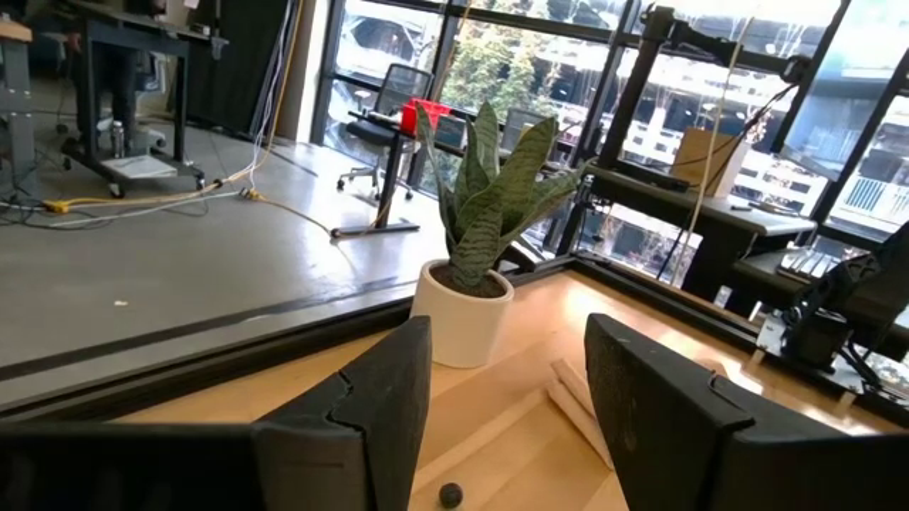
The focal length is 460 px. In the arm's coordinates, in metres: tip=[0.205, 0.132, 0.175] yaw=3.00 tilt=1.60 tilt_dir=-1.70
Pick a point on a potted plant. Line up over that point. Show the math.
Potted plant: pixel (497, 200)
Going straight down, the gripper lands: below the image
Error right in the image ≈ 0.028 m
Error up in the image ≈ 0.305 m
Image right, in the arm's axes = (cos(yaw), sin(yaw)) = (cos(3.00), sin(3.00)) = (-0.990, 0.141)
Image up, in the arm's axes = (-sin(yaw), cos(yaw)) = (-0.141, -0.990)
Move = error right × image right + error up × image up = 0.028 × (-0.990, 0.141) + 0.305 × (-0.141, -0.990) = (-0.071, -0.298) m
New position = tip + move = (0.205, 0.132) + (-0.071, -0.298) = (0.134, -0.166) m
Length of the move = √((-0.071)² + (-0.298)²) = 0.306 m
Lined up before moving (within 0.02 m)? 0.306 ≥ 0.02, so no
